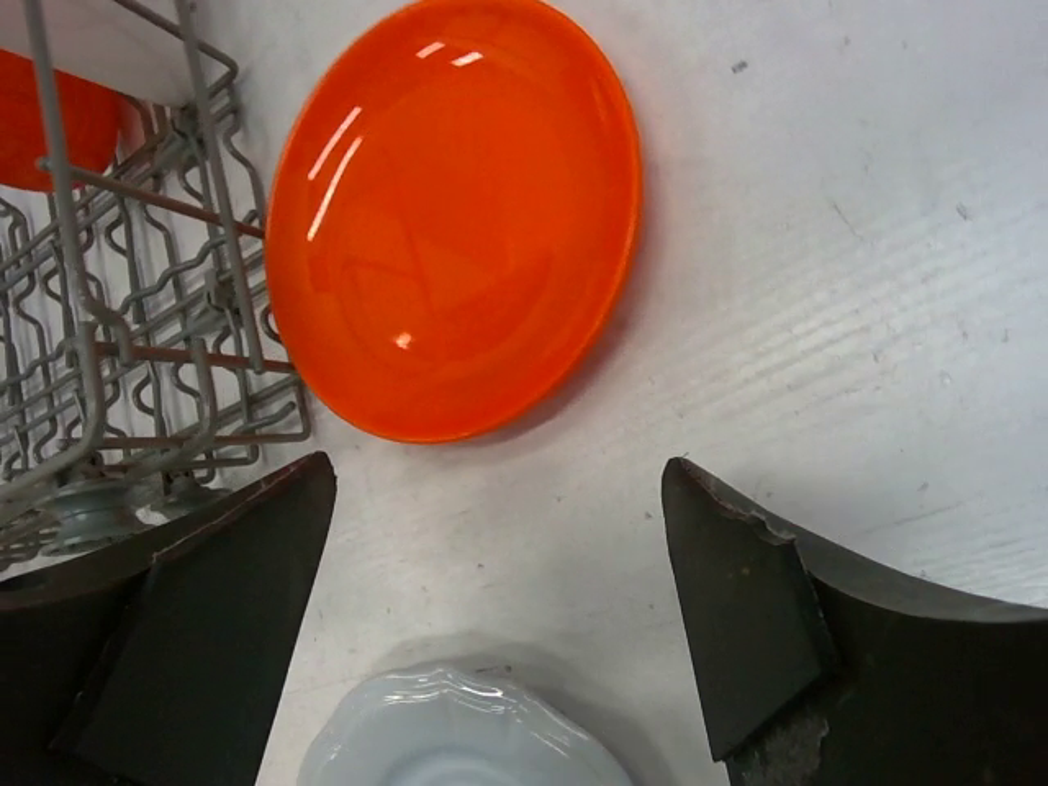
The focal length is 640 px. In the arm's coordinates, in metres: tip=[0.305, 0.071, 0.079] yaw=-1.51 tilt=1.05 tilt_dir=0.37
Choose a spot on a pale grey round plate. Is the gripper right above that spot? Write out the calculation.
Pale grey round plate: at (431, 724)
Going straight down, the gripper lands at: (596, 469)
Error right in the picture ~ -0.053 m
Error up in the picture ~ -0.084 m
Picture right, in the arm's axes = (cos(yaw), sin(yaw)) = (cos(-1.51), sin(-1.51)) = (0.061, -0.998)
Picture up, in the arm's axes = (-sin(yaw), cos(yaw)) = (0.998, 0.061)
Move = error right * picture right + error up * picture up = -0.053 * (0.061, -0.998) + (-0.084) * (0.998, 0.061) = (-0.087, 0.048) m
Goal = tip + move = (0.305, 0.071) + (-0.087, 0.048) = (0.218, 0.119) m
Length of the move = sqrt((-0.087)**2 + 0.048**2) = 0.099 m
Lined up (within 0.02 m)? 0.099 >= 0.02, so no
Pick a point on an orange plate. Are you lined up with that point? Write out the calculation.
Orange plate: at (456, 212)
Going straight down, the gripper lands at: (596, 469)
Error right in the picture ~ -0.049 m
Error up in the picture ~ 0.089 m
Picture right, in the arm's axes = (cos(yaw), sin(yaw)) = (cos(-1.51), sin(-1.51)) = (0.061, -0.998)
Picture up, in the arm's axes = (-sin(yaw), cos(yaw)) = (0.998, 0.061)
Move = error right * picture right + error up * picture up = -0.049 * (0.061, -0.998) + 0.089 * (0.998, 0.061) = (0.086, 0.054) m
Goal = tip + move = (0.305, 0.071) + (0.086, 0.054) = (0.391, 0.125) m
Length of the move = sqrt(0.086**2 + 0.054**2) = 0.102 m
Lined up (within 0.02 m)? 0.102 >= 0.02, so no
